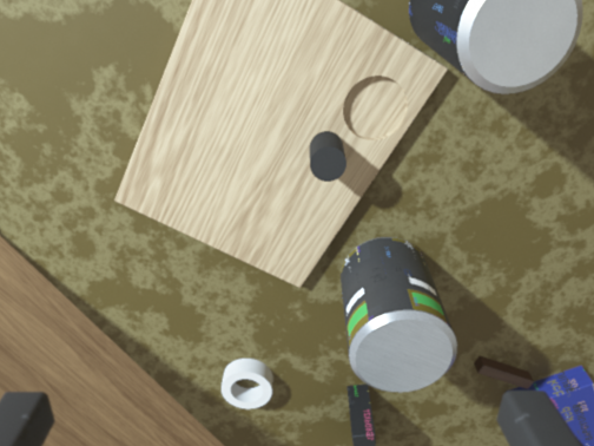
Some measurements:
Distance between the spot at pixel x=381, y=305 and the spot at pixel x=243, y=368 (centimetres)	19.1
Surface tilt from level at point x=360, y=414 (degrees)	90
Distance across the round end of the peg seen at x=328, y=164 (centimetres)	2.5
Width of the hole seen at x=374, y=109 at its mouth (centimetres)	4.5
